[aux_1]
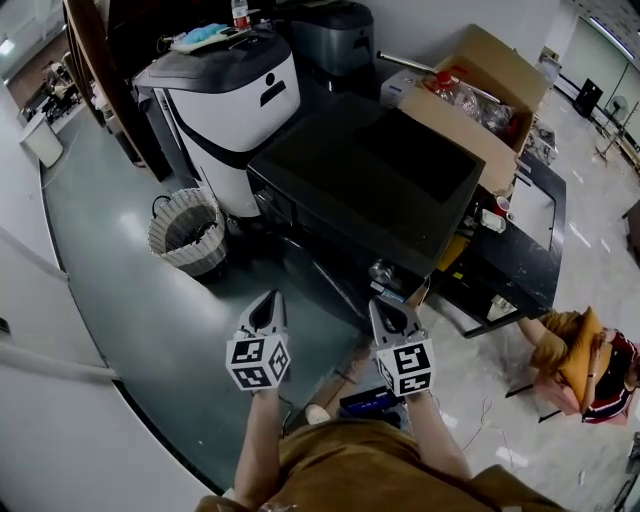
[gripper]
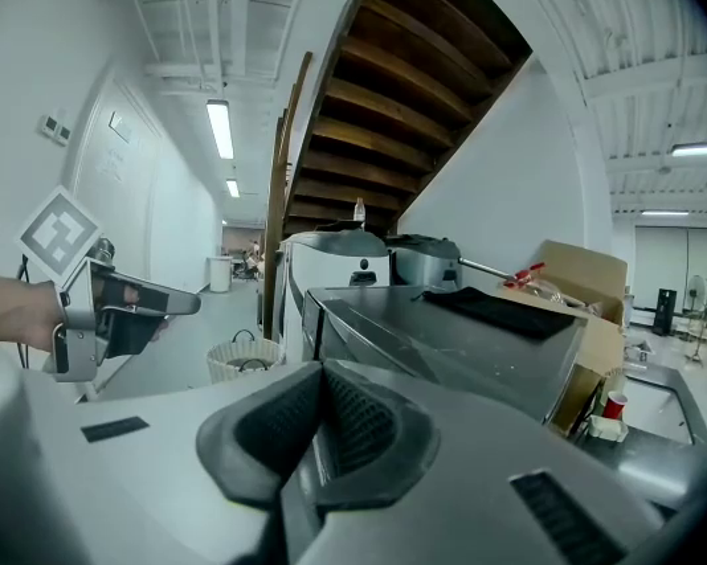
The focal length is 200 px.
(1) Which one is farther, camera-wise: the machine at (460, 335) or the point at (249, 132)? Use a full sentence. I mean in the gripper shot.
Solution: Depth comparison of the machine at (460, 335) and the point at (249, 132): the farther is the point at (249, 132).
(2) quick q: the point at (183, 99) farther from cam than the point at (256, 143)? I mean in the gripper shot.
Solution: no
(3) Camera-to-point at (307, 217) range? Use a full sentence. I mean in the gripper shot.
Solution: The point at (307, 217) lies at roughly 1.86 m from the camera.
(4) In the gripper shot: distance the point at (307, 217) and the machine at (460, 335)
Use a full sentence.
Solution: The straight-line distance between the point at (307, 217) and the machine at (460, 335) is 1.81 m.
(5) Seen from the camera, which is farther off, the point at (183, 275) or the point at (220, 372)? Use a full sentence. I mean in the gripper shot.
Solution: Checking the point at (183, 275) against the point at (220, 372), the farther from the camera turns out to be the point at (183, 275).
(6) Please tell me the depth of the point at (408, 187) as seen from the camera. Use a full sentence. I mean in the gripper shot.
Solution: Along the camera's viewing axis, the point at (408, 187) is 1.78 m out.
